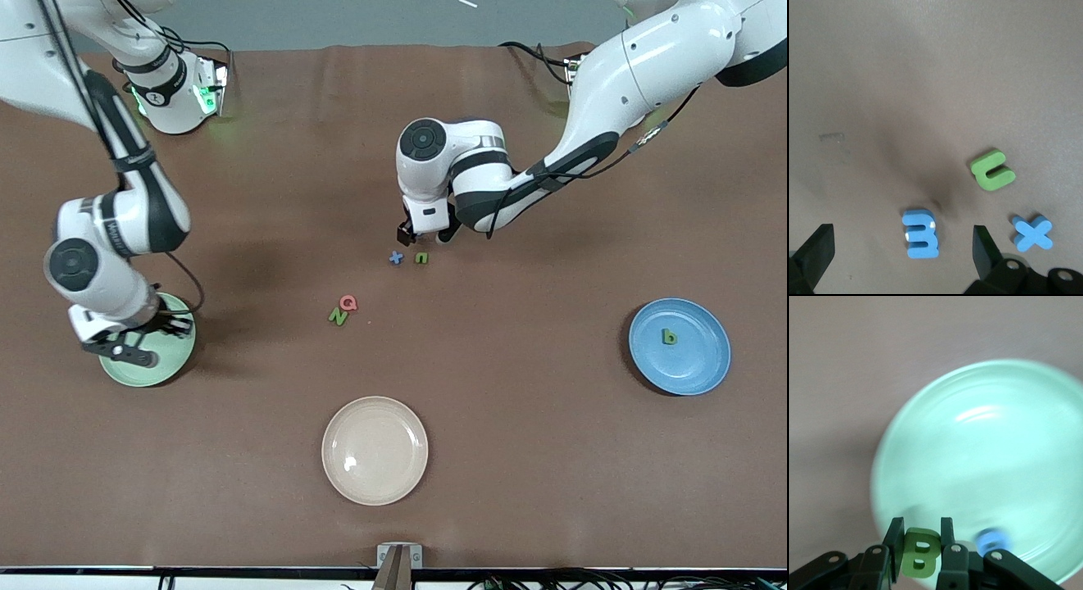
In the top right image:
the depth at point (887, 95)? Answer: around 16.4 centimetres
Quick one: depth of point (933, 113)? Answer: around 16.5 centimetres
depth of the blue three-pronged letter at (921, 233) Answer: around 17.4 centimetres
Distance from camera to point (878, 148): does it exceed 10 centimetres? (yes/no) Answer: yes
